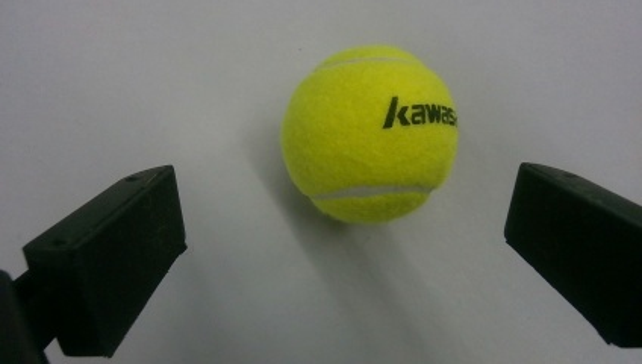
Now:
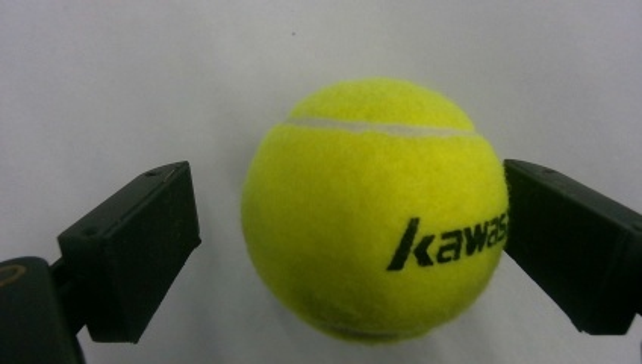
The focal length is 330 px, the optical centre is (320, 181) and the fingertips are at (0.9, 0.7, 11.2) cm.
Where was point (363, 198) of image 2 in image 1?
[364, 89]
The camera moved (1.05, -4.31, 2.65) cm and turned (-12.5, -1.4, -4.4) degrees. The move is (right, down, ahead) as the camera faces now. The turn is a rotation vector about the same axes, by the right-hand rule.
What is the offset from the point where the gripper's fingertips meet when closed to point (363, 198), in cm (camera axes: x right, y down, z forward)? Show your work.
Same point in image 1: (364, 89)
Lens distortion: small
Without the rotation = (364, 89) rotated by (12.5, 1.4, 4.4) degrees = (387, 9)
Parallax in y = 9 - 198 = -189 px
Pixels from centre = 9 - 181 = -172 px
Depth = (focal length × move down - pixels from centre × move ahead) / parallax = (330 × (-4.31) - (-172) × 2.65) / (-189) = (-1422.3 - (-455.8)) / (-189) = -966.5 / (-189) = 5.1 cm
Right of the camera = (x - centre x) × depth / focal length = (363 - 320) × 5.1 / 330 = 0.7 cm
Down from the camera = (y - centre y) × depth / focal length = (198 - 181) × 5.1 / 330 = 0.3 cm
From the fingertips = (right, down, depth) - fingertips = (0.7, 0.3, 5.1) - (0.9, 0.7, 11.2) = (-0.2, -0.4, -6.1) cm
If I closed now, would that point be between the fingertips? no
